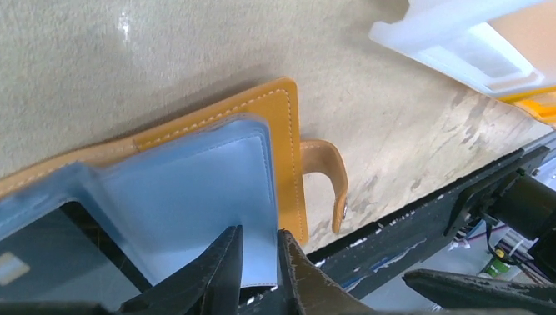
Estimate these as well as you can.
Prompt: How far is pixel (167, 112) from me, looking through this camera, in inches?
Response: 4.9 in

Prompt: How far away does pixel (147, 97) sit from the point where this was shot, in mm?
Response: 116 mm

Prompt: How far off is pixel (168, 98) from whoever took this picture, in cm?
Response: 12.1 cm

